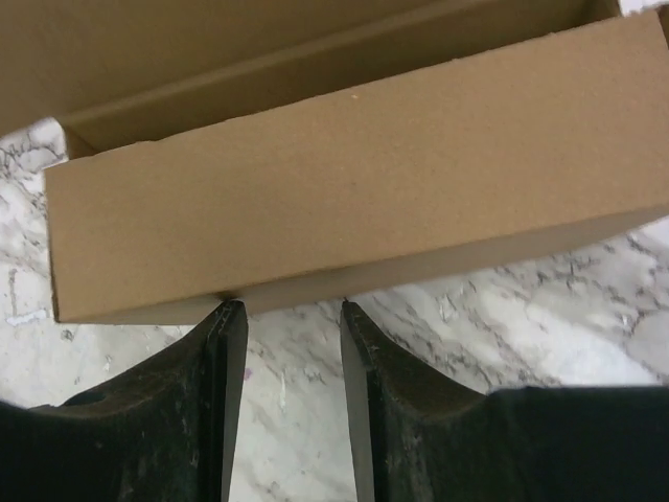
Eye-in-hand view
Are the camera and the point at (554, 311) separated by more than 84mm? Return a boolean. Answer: True
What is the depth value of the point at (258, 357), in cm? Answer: 21.8cm.
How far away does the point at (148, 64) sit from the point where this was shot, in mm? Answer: 129mm.
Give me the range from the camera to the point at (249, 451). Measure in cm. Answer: 21.5cm.
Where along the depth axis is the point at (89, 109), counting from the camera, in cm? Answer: 13.9cm.
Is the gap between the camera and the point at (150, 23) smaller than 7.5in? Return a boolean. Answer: True
